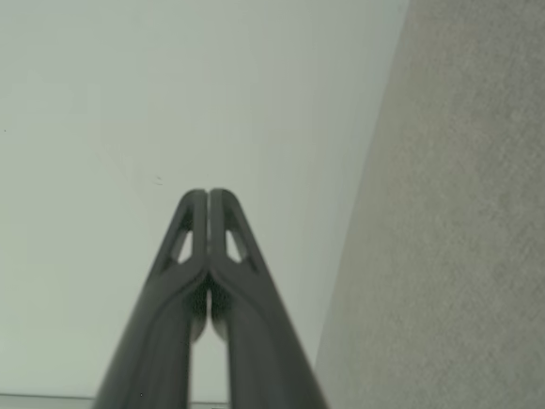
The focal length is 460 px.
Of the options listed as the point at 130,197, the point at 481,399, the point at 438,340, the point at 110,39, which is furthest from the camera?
the point at 130,197

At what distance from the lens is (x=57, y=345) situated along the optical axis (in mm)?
785

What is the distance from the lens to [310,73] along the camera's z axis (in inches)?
22.44

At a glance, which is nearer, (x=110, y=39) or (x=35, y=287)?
(x=110, y=39)

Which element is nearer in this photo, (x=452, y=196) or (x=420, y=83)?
(x=452, y=196)

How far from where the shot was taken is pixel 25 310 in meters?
0.73

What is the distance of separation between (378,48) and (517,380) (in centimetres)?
43.3

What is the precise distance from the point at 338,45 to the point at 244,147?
17.1 centimetres

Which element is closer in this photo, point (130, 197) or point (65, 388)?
point (130, 197)

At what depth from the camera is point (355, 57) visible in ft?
1.86

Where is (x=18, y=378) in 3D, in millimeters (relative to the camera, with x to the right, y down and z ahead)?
(-480, 332, 819)

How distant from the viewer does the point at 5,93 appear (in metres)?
0.52

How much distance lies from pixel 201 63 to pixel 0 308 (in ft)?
1.77

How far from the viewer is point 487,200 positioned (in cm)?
24.1

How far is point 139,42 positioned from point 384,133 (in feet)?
1.02

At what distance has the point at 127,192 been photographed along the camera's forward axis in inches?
24.52

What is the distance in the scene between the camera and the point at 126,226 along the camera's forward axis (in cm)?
65.3

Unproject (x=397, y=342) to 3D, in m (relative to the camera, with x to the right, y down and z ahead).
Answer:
(0.088, 0.099, 0.352)

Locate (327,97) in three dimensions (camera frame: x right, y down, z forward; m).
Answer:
(0.068, -0.137, 0.591)

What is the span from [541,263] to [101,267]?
0.62 meters

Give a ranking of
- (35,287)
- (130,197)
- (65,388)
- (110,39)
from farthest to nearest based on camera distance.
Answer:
1. (65,388)
2. (35,287)
3. (130,197)
4. (110,39)

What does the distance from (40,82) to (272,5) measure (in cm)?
29.7

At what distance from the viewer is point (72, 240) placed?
0.66 meters
